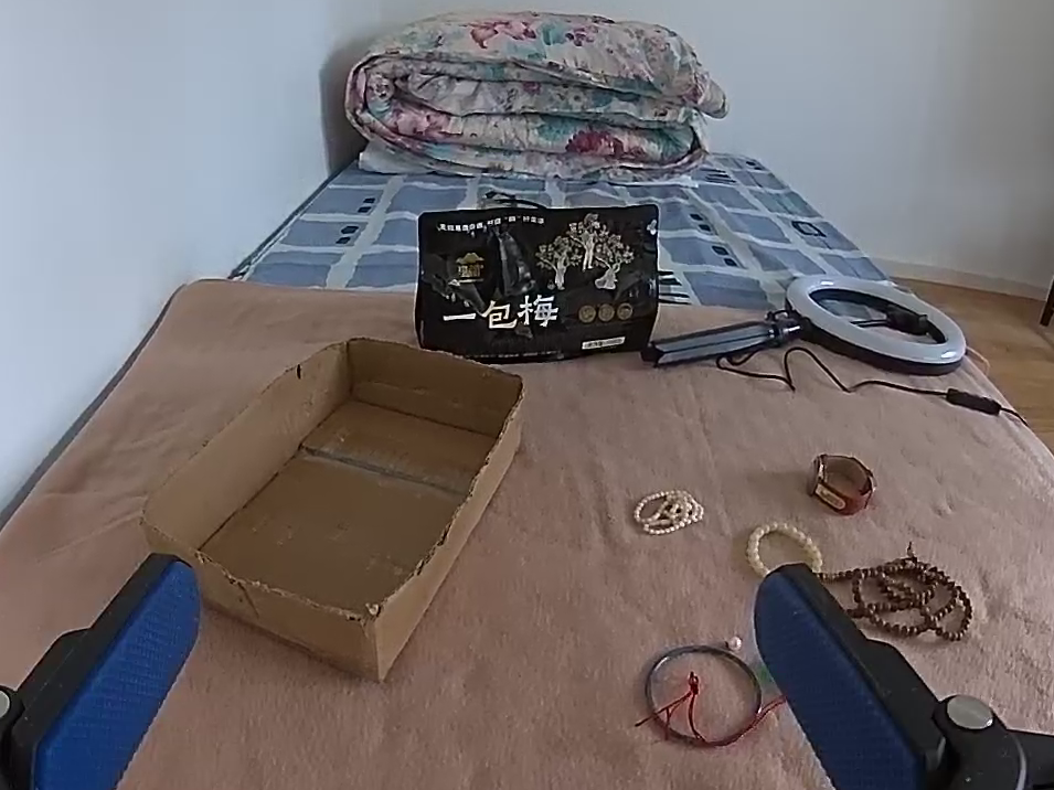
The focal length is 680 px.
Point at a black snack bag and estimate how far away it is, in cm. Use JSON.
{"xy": [541, 284], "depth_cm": 63.3}
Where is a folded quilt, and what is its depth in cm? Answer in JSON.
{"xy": [535, 96], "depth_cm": 123.2}
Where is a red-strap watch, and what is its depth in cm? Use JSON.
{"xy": [844, 482], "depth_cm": 49.5}
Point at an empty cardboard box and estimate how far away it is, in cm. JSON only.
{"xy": [348, 504], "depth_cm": 46.8}
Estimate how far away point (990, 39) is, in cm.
138.5
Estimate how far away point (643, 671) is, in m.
0.355
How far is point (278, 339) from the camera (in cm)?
68.2
